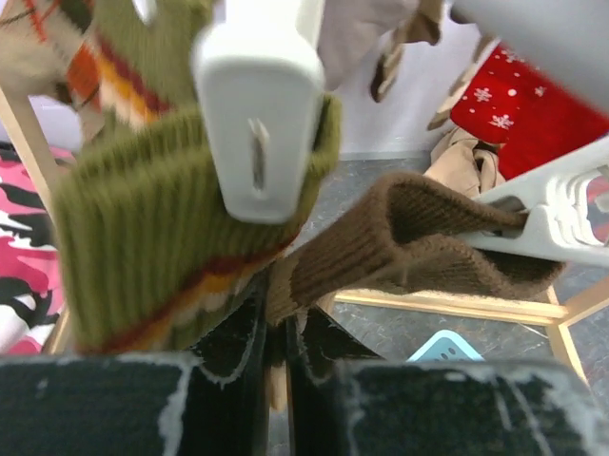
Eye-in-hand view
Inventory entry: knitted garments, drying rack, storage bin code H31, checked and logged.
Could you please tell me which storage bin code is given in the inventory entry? Bin code H31
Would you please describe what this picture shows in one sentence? A dark gripper is close to a brown knitted item held by a white clip, with a green striped knitted item beside it and other fabrics and a wooden frame in the background.
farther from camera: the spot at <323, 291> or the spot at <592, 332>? spot at <592, 332>
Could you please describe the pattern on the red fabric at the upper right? It has white snowflakes on it.
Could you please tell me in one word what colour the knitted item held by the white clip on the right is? Brown
